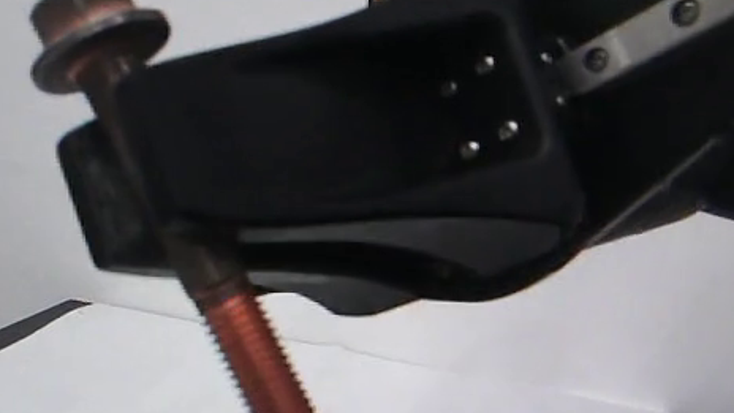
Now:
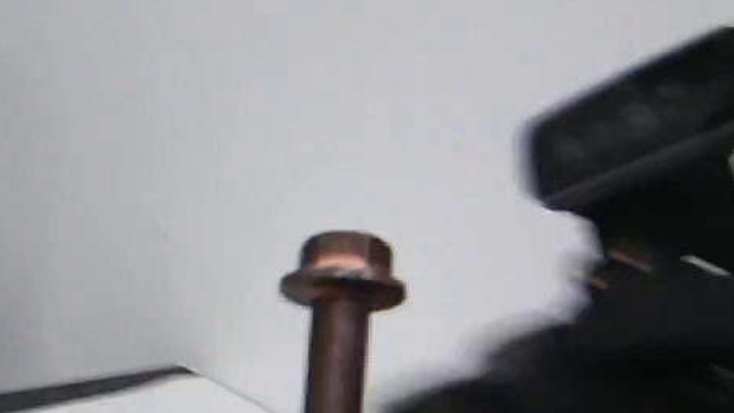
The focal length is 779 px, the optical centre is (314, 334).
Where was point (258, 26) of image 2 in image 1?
out of view
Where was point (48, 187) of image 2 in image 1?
out of view
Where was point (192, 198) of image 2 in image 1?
[24, 123]
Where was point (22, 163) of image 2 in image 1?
out of view
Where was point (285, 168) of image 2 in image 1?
hidden
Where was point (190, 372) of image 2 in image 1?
[83, 303]
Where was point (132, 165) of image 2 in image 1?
out of view
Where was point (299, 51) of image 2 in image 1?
out of view
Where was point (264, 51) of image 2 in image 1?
out of view
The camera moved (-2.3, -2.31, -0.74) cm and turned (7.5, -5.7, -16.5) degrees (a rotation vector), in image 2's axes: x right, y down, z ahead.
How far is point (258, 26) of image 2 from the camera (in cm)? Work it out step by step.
In image 1: out of view, so can't triangulate
Depth ≈ 78.5 cm
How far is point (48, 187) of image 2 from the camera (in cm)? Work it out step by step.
In image 1: out of view, so can't triangulate
Depth ≈ 99.8 cm
